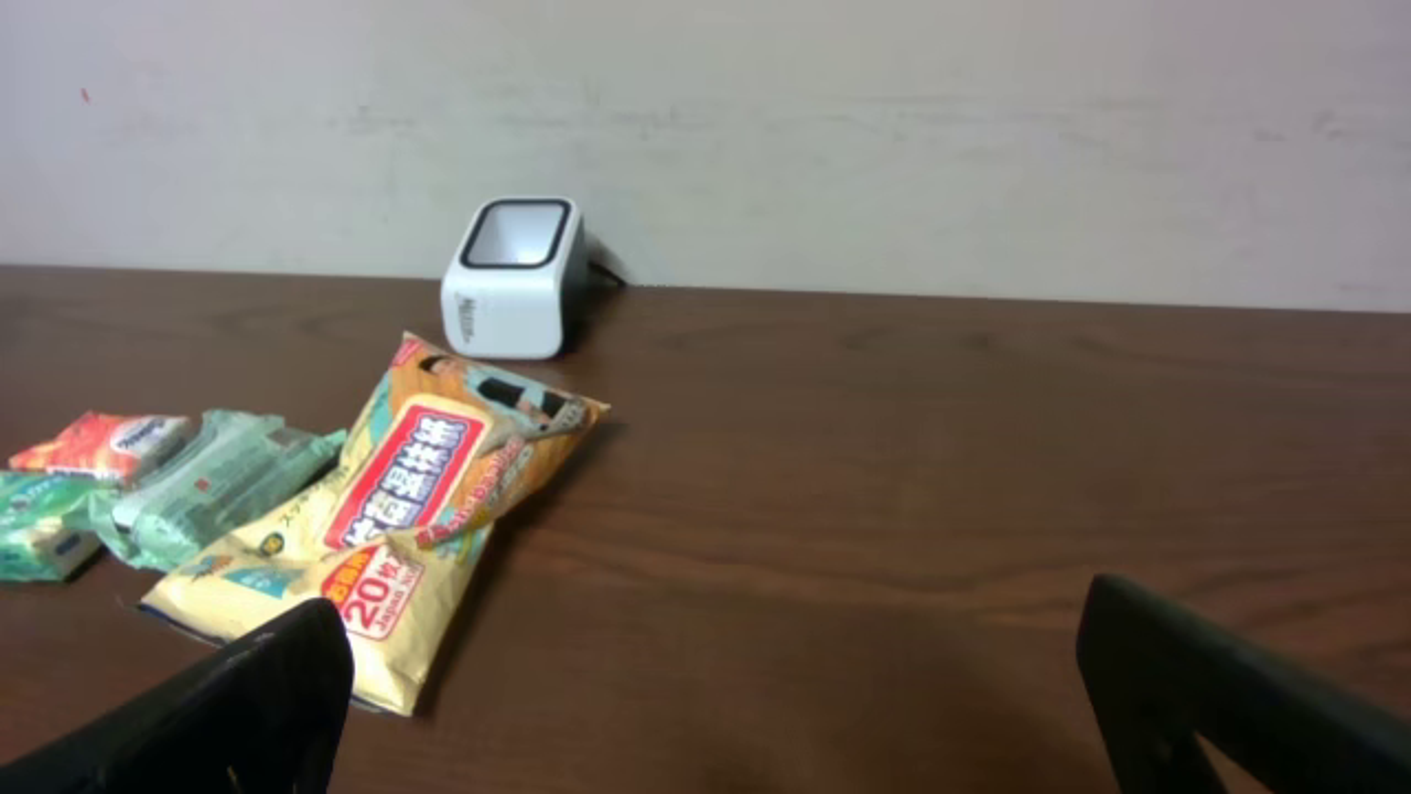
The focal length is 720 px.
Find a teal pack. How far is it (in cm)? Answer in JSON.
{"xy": [252, 459], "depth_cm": 37.1}
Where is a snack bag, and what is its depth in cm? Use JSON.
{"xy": [464, 437], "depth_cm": 34.3}
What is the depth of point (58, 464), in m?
0.38
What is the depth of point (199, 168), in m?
0.65
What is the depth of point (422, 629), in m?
0.28
